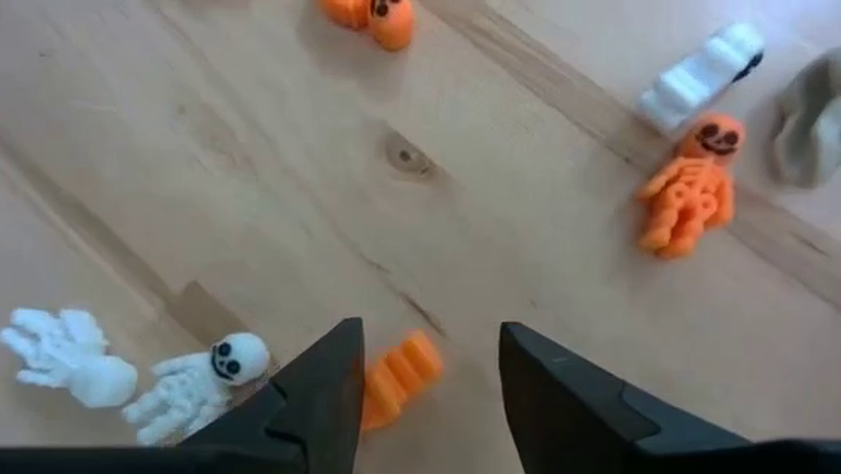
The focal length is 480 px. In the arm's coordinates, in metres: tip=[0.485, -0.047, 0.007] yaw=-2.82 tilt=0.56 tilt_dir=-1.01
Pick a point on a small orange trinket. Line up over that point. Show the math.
Small orange trinket: pixel (399, 377)
Where the gripper would land: (442, 348)
Error right in the picture ≈ -0.010 m
Error up in the picture ≈ -0.007 m
Picture right, in the arm's axes = (cos(yaw), sin(yaw)) = (cos(-2.82), sin(-2.82)) = (-0.949, -0.316)
Picture up, in the arm's axes = (-sin(yaw), cos(yaw)) = (0.316, -0.949)
Move = error right × picture right + error up × picture up = -0.010 × (-0.949, -0.316) + (-0.007) × (0.316, -0.949) = (0.007, 0.010) m
New position = tip + move = (0.485, -0.047) + (0.007, 0.010) = (0.492, -0.037) m
Length of the move = √(0.007² + 0.010²) = 0.012 m
Lined up already (within 0.02 m)? 0.012 < 0.02, so yes
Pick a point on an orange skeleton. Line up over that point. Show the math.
Orange skeleton: pixel (689, 188)
Where the gripper would land: (442, 348)
Error right in the picture ≈ 0.057 m
Error up in the picture ≈ 0.036 m
Picture right, in the arm's axes = (cos(yaw), sin(yaw)) = (cos(-2.82), sin(-2.82)) = (-0.949, -0.316)
Picture up, in the arm's axes = (-sin(yaw), cos(yaw)) = (0.316, -0.949)
Move = error right × picture right + error up × picture up = 0.057 × (-0.949, -0.316) + 0.036 × (0.316, -0.949) = (-0.043, -0.052) m
New position = tip + move = (0.485, -0.047) + (-0.043, -0.052) = (0.442, -0.099) m
Length of the move = √((-0.043)² + (-0.052)²) = 0.067 m
Lined up already (within 0.02 m)? 0.067 ≥ 0.02, so no
